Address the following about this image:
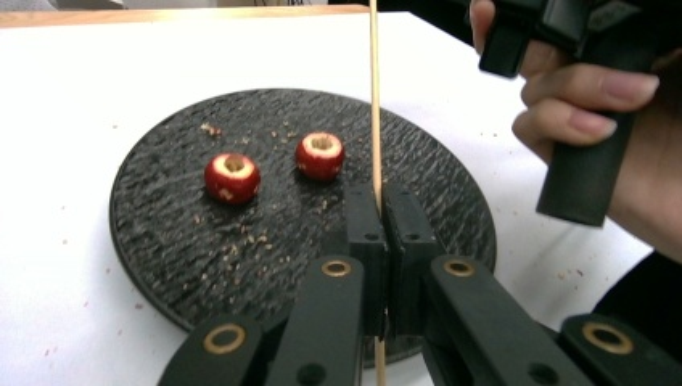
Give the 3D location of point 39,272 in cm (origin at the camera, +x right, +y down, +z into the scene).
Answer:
(-13.5, 3.5, 15.5)

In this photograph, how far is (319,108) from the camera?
0.880 ft

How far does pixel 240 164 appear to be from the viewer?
0.195 metres

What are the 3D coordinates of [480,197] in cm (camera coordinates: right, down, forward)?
(8.8, 0.2, 22.0)

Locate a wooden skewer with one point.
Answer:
(373, 97)

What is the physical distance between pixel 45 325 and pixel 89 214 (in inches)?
2.38

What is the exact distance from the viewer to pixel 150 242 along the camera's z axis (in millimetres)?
154

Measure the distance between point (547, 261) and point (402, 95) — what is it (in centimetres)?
20.6

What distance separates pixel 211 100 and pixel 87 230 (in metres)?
0.112

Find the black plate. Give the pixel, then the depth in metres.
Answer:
(161,234), 0.161 metres

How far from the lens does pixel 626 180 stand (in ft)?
0.445

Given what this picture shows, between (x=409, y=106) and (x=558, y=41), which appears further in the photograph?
(x=409, y=106)

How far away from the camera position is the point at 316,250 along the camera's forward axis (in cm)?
18.2

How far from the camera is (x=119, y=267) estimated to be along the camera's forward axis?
0.537ft

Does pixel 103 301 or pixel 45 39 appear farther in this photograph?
pixel 45 39

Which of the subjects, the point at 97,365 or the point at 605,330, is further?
the point at 97,365

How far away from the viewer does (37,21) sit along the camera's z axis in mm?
346

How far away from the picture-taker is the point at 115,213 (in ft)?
0.516
